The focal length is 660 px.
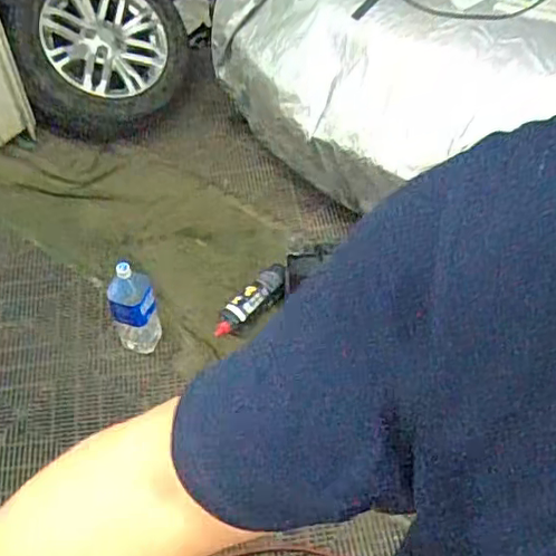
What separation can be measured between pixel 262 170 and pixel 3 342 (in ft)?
3.226

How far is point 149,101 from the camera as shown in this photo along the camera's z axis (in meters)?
2.343

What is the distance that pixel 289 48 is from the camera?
6.229ft

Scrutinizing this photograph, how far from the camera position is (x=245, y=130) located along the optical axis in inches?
89.03

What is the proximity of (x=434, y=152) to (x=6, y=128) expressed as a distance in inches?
56.44

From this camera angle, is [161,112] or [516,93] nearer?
[516,93]

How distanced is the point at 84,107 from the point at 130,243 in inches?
21.20

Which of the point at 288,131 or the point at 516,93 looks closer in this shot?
the point at 516,93

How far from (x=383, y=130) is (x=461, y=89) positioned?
0.650ft

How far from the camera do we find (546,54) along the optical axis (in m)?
1.558

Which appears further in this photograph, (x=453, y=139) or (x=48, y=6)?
(x=48, y=6)

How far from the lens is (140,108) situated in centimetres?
235.3

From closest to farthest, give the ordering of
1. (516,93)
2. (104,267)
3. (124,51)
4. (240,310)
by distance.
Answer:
1. (516,93)
2. (240,310)
3. (104,267)
4. (124,51)

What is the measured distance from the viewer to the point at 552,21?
1.592 meters

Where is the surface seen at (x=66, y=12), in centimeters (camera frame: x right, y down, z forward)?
(-70.9, -88.5, 222.3)

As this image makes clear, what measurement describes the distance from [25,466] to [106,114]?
124.2 centimetres

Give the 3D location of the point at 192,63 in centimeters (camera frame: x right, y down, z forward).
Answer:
(-30.1, -74.9, 233.4)

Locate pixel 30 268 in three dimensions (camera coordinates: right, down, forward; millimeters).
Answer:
(-756, -29, 1996)

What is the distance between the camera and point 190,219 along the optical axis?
2189mm

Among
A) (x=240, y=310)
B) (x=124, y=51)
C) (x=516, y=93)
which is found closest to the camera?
(x=516, y=93)

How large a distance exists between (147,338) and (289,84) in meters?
0.842

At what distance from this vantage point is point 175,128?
2386 mm

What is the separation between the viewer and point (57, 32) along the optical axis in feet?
7.193
